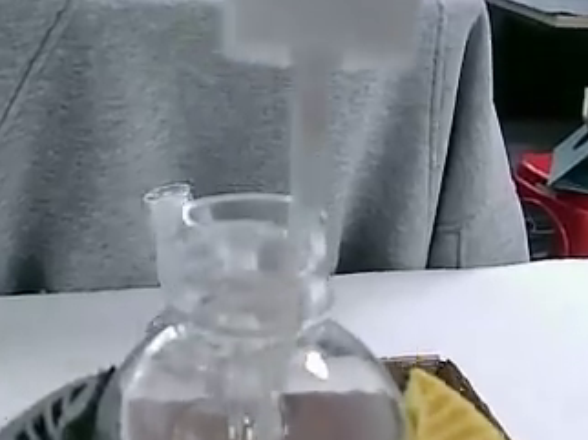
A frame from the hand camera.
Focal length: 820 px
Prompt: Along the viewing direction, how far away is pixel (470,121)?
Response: The camera is 563 millimeters from pixel (470,121).

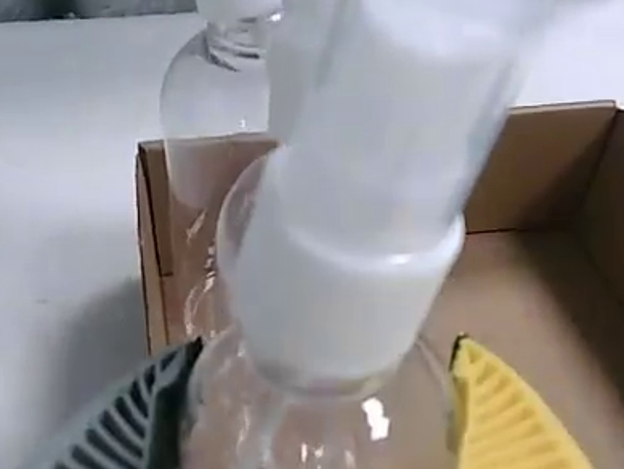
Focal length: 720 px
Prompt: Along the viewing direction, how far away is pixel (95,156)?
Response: The camera is 342 millimeters from pixel (95,156).

